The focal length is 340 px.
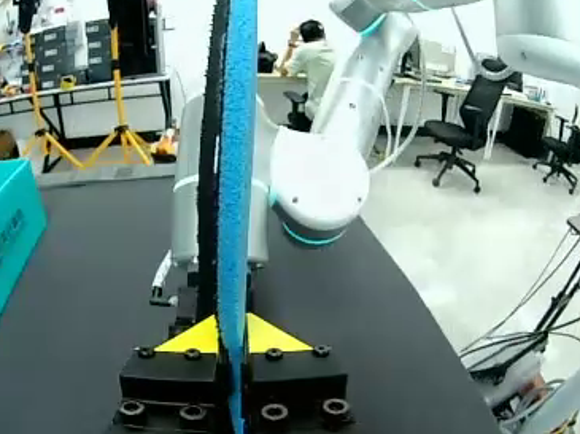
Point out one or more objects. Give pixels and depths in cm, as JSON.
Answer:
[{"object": "insole", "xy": [235, 115], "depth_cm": 7.6}]

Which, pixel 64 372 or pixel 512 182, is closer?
pixel 64 372

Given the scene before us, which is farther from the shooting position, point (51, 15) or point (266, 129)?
point (51, 15)

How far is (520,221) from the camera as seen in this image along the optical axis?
7.385ft

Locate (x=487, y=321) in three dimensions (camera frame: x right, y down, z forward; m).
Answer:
(1.009, 0.537, 1.429)

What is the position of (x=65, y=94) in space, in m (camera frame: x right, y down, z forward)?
(-2.075, -1.135, 2.481)

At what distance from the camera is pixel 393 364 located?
1.372 feet

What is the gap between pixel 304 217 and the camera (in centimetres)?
34.1

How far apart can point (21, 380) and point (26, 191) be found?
14.63 inches

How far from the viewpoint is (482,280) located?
5.534 feet

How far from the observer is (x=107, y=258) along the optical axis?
1.774 ft

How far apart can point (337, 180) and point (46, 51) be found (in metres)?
2.736

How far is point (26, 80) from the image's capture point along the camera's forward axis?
1.975 m

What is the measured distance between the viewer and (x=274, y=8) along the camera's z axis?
8.369 feet

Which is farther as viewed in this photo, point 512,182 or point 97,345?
point 512,182

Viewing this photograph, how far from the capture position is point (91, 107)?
262.2 cm

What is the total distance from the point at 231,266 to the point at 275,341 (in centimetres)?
2.9

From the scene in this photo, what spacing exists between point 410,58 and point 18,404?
338.6 cm
